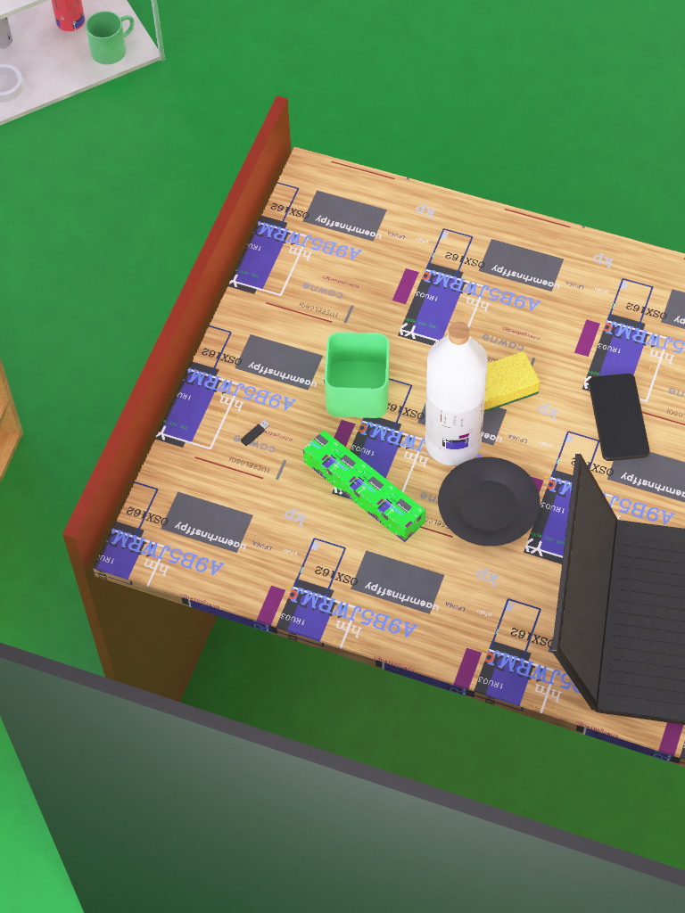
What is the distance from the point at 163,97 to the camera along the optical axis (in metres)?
4.644

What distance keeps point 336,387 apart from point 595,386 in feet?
1.364

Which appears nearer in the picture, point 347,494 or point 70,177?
point 347,494

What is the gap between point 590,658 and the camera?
2894 mm

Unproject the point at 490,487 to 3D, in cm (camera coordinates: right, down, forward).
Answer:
(22.7, 4.7, 310.4)

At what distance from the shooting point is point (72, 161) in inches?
179.32

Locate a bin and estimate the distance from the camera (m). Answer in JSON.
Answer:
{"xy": [357, 374], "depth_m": 3.214}

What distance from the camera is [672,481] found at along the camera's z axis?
122.36 inches

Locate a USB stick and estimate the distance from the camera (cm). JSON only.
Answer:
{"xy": [254, 432], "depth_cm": 315.8}

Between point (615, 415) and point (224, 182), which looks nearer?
point (615, 415)

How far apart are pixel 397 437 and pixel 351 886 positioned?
0.694 meters

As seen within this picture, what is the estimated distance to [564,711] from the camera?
2920 mm

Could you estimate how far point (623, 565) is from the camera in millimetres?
3022

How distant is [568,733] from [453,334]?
121.5 cm

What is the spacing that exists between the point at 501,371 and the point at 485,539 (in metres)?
0.291

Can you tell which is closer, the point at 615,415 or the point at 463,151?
the point at 615,415

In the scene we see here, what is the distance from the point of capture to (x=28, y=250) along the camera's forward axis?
4.432 m

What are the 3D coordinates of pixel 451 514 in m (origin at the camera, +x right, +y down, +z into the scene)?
(0.166, 0.088, 3.073)

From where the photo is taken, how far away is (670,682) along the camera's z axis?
2.925 metres
